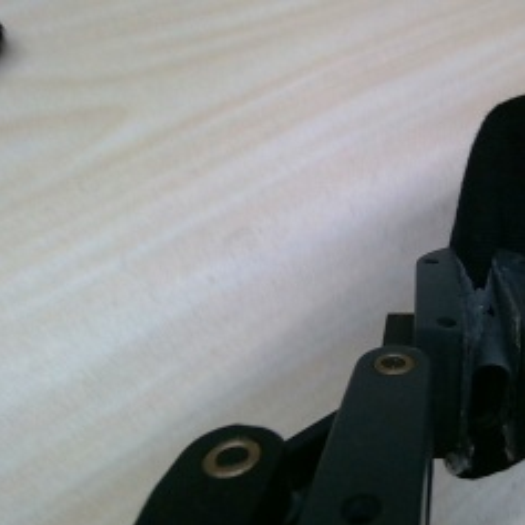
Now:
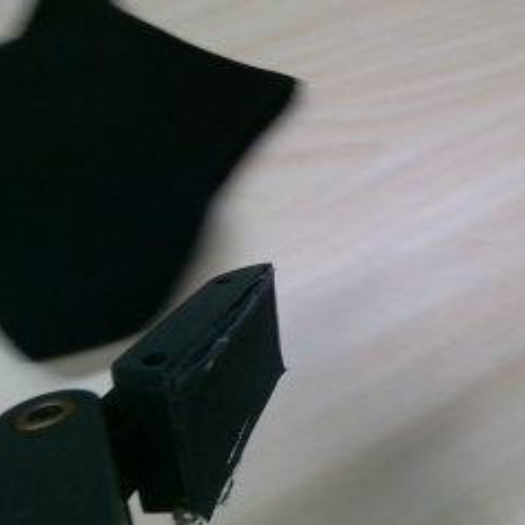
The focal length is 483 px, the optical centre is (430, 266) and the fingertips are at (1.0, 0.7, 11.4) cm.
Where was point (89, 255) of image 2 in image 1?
out of view
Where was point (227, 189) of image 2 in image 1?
out of view
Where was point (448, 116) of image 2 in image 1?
[222, 67]
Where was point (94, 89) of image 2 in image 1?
out of view
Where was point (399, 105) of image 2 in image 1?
[156, 54]
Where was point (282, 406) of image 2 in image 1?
out of view
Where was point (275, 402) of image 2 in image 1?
out of view
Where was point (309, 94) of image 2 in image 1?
[24, 42]
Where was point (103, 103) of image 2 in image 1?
out of view
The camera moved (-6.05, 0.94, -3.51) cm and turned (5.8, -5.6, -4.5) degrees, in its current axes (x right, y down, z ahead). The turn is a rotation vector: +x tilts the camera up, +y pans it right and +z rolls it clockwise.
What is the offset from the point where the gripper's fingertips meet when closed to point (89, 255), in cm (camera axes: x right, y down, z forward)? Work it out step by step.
Same point in image 1: out of view, so can't triangulate
Depth ≈ 16.6 cm
Right of the camera = (x - centre x) · depth / focal length = (89 - 430) · 16.6 / 483 = -11.7 cm
Down from the camera = (y - centre y) · depth / focal length = (255 - 266) · 16.6 / 483 = -0.4 cm
From the fingertips = (right, down, depth) - fingertips = (-11.7, -0.4, 16.6) - (1.0, 0.7, 11.4) = (-12.7, -1.1, 5.2) cm
If I closed now, would that point be between the fingertips? no
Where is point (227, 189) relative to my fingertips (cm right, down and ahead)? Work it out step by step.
Same point in image 1: out of view, so can't triangulate
Depth ≈ 18.7 cm
Right of the camera = (x - centre x) · depth / focal length = (227 - 430) · 18.7 / 483 = -7.9 cm
Down from the camera = (y - centre y) · depth / focal length = (189 - 266) · 18.7 / 483 = -3.0 cm
From the fingertips = (right, down, depth) - fingertips = (-7.9, -3.0, 18.7) - (1.0, 0.7, 11.4) = (-8.9, -3.7, 7.3) cm
If I closed now, would that point be between the fingertips? no
